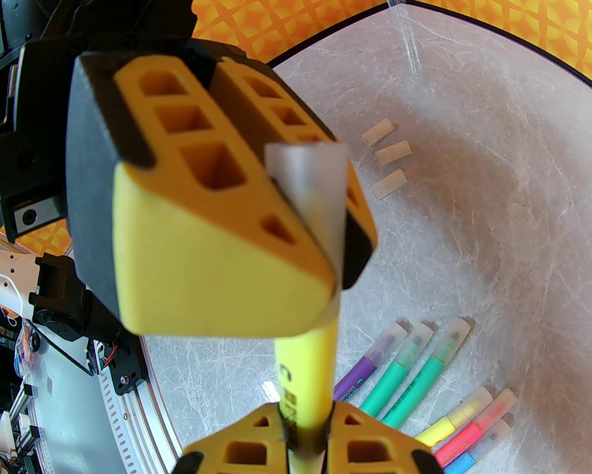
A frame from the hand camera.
Is the surface at 555,225 at a shallower depth than the surface at 403,140?
Answer: yes
Check which of the surface at 144,456 and the surface at 400,327 is farther from the camera.
Answer: surface at 144,456
So how far away from us is the surface at 382,149 in this picture (centimetres)? Just the number.
Answer: 31.6
How far does the surface at 345,397 lie from the point of view of this shot (centimetres)? Just the number.
Answer: 22.1
From this vantage point, how far off is the surface at 418,404 (centimetres)? Just the number.
Answer: 20.2
